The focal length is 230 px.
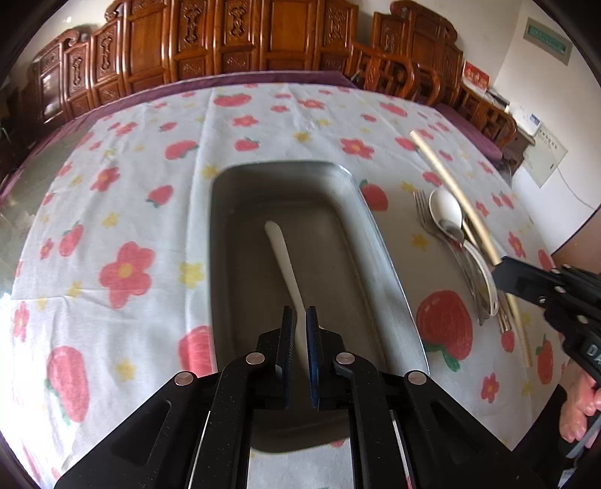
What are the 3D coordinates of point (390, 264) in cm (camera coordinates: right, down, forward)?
(6.2, 0.6, 15.0)

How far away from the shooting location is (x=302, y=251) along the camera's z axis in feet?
0.69

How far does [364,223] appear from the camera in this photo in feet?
0.59

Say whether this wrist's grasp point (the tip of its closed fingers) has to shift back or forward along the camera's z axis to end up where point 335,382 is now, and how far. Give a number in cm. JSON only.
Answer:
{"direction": "back", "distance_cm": 5.9}

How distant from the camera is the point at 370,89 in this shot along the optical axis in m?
0.77

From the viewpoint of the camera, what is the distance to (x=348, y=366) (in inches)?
2.90

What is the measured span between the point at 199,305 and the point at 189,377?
0.11 meters

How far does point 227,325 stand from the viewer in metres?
0.16

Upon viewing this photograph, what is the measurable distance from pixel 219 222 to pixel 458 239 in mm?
261

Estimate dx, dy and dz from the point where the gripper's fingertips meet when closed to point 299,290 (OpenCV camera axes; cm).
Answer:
(0.0, -0.7, 5.9)

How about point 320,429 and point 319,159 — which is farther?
point 319,159

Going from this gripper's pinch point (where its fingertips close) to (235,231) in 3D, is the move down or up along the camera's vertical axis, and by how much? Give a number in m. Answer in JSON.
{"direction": "up", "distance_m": 0.057}

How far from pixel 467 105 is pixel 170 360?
1763mm

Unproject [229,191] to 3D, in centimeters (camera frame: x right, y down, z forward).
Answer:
(-6.1, -5.6, 19.0)

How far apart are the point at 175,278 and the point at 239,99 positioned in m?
0.39

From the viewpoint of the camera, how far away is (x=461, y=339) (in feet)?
0.59

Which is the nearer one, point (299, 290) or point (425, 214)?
point (299, 290)

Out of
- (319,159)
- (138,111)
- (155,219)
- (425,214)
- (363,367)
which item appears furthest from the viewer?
(138,111)

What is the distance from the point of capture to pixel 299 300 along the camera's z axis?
0.594ft

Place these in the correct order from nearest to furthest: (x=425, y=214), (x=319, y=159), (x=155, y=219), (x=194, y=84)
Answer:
1. (x=155, y=219)
2. (x=425, y=214)
3. (x=319, y=159)
4. (x=194, y=84)

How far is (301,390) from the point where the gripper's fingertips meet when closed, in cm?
6.6

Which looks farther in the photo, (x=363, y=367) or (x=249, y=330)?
(x=249, y=330)

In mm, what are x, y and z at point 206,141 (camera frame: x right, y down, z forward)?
(-137, -165, 287)

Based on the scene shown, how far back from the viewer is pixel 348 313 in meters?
0.18

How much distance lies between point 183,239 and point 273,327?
0.391 ft

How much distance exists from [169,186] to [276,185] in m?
0.14

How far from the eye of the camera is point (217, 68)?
0.78m
